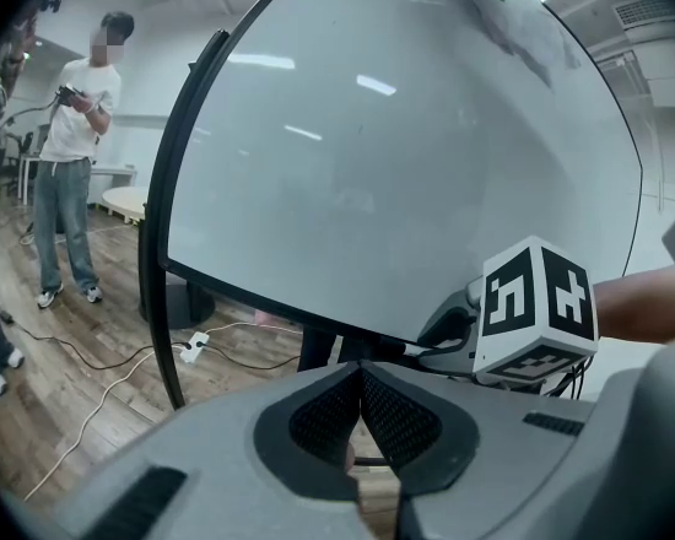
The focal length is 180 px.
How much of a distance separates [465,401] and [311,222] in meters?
0.193

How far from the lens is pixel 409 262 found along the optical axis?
20.8 cm

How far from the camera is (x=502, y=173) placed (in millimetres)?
169

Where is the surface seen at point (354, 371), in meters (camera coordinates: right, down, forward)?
(0.008, 0.056, 0.095)

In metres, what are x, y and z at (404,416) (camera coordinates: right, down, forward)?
(0.027, 0.062, 0.063)

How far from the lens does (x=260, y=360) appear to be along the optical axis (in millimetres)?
1061

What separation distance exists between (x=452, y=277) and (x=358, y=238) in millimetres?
133

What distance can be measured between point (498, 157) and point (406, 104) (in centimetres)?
13.5

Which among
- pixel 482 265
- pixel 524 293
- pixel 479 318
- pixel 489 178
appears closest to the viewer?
pixel 524 293

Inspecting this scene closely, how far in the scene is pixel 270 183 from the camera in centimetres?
18.4

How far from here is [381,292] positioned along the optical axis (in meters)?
0.220

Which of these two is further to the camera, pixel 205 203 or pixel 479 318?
pixel 205 203

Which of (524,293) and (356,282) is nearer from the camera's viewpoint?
(524,293)

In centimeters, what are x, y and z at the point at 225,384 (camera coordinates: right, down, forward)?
(-60.6, 60.6, 82.4)

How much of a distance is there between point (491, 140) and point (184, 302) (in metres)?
1.580

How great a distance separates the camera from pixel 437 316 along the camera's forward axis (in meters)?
0.219

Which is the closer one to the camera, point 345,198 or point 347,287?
point 345,198

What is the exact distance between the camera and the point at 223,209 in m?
0.192

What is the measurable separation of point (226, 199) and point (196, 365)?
3.624ft

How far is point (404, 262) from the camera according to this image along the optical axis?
20.8 centimetres

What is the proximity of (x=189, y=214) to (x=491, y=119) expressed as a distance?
0.395m

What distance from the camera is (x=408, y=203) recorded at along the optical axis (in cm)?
18.8

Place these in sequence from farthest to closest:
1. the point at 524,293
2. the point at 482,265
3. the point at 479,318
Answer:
1. the point at 482,265
2. the point at 479,318
3. the point at 524,293
